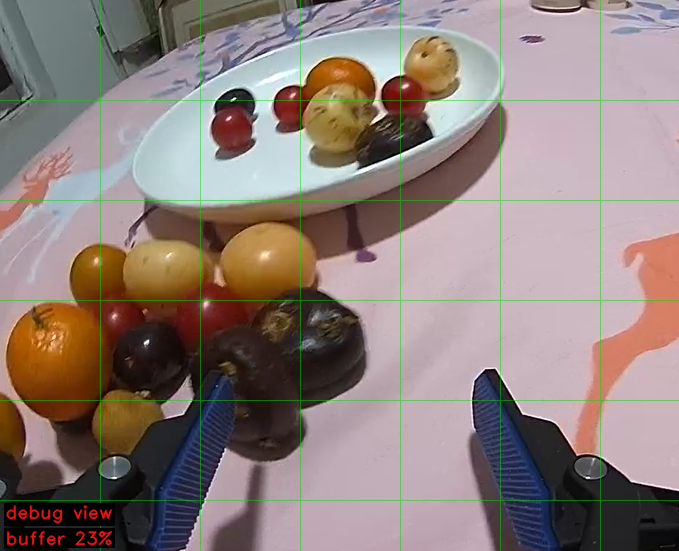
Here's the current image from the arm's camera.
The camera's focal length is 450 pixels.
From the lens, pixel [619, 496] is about 2.5 inches away.
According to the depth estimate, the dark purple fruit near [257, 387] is 5.2 inches from the camera.
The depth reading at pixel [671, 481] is 3.9 inches.
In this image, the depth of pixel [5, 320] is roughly 9.6 inches.
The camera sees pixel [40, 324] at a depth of 5.5 inches.
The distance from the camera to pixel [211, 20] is 54.9 inches.
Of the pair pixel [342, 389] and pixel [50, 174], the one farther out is pixel [50, 174].
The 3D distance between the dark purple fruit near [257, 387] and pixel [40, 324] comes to 3.4 inches.
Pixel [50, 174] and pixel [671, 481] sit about 21.0 inches from each other.
